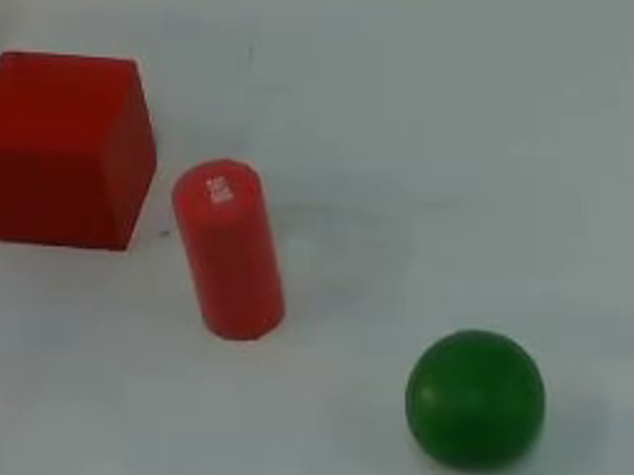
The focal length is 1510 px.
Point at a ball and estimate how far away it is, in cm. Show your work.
Pixel: (476, 391)
Opposite edges: (406, 400), (543, 400)
Apparent span = 543 − 406 = 137 px
Physical span ≈ 4.1 cm
Distance = focal length × physical span / apparent span = 1510 × 4.1 / 137 = 45.2 cm
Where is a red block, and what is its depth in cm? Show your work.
Pixel: (55, 142)
Opposite edges: (51, 245), (65, 56)
Apparent span = √((65 − 51)² + (245 − 56)²) = 190 px
Physical span ≈ 6.5 cm
Distance = focal length × physical span / apparent span = 1510 × 6.5 / 190 = 51.7 cm
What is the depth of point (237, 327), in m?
0.50
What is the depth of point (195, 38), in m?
0.61
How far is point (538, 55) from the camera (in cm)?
59.3
